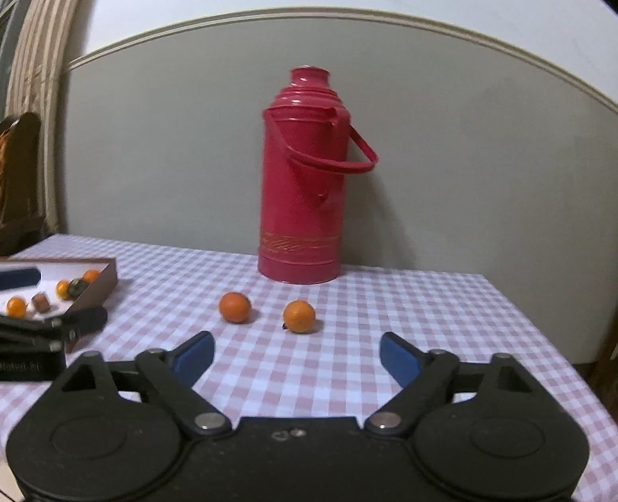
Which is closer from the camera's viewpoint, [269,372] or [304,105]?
[269,372]

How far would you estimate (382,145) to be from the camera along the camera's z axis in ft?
1.853

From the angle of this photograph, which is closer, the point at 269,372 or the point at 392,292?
the point at 269,372

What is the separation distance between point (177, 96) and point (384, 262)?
0.611 meters

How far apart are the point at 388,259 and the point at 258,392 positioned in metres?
0.450

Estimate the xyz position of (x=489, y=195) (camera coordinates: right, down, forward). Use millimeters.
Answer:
(394, -125, 558)

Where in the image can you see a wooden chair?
(14, 182)

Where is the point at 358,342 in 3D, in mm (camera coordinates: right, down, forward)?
(60, 109, 342)

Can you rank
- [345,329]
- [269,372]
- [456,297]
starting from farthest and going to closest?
1. [456,297]
2. [345,329]
3. [269,372]

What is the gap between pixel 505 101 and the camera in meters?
0.494

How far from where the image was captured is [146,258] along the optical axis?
55.3cm

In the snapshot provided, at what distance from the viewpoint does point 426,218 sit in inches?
23.30

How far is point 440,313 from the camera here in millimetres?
418

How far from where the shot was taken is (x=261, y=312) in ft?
1.296

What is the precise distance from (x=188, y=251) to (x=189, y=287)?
0.194 metres

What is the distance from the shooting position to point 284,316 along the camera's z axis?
348 mm

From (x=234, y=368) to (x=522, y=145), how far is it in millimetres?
707

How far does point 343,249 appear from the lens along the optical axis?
0.633 m

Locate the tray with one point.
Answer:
[106,280]
